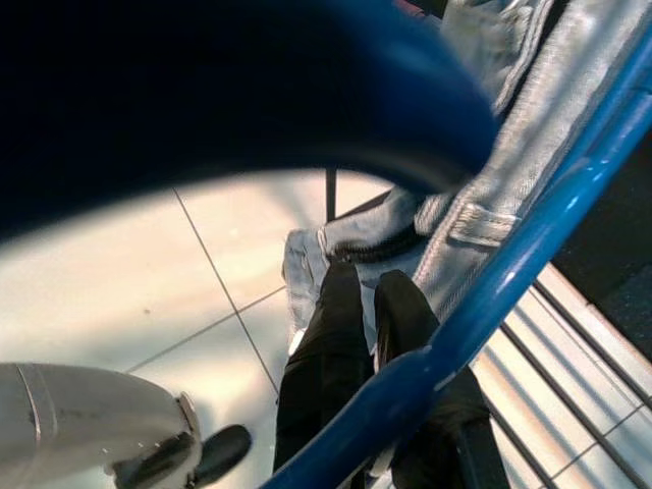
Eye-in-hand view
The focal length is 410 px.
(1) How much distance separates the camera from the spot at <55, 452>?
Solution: ~30.1 cm
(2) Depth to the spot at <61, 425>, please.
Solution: ~30.1 cm
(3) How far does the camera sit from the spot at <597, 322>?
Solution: ~79.5 cm
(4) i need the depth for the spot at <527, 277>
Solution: ~6.1 cm
